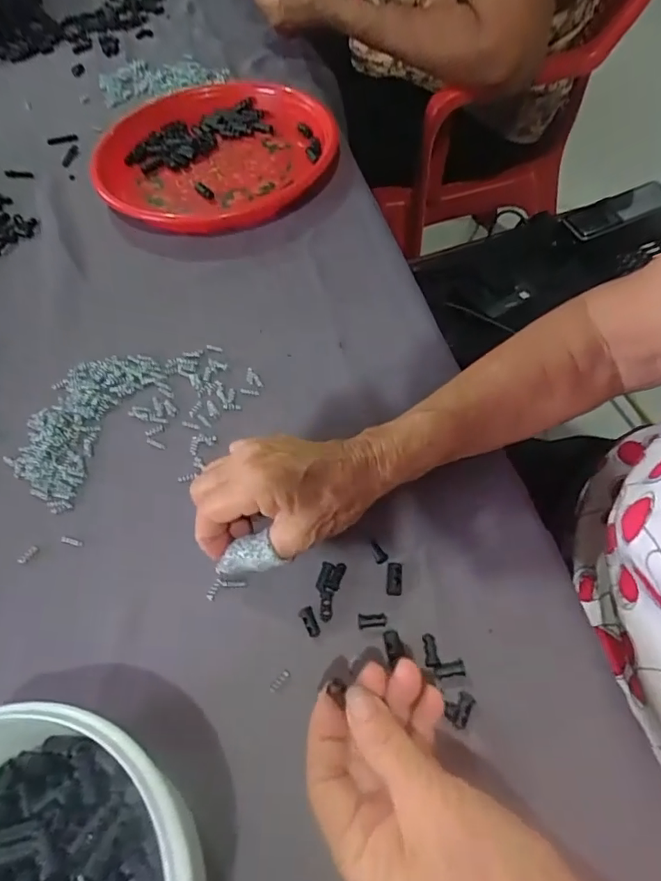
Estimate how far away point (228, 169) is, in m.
0.566
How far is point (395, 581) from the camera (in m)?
0.329
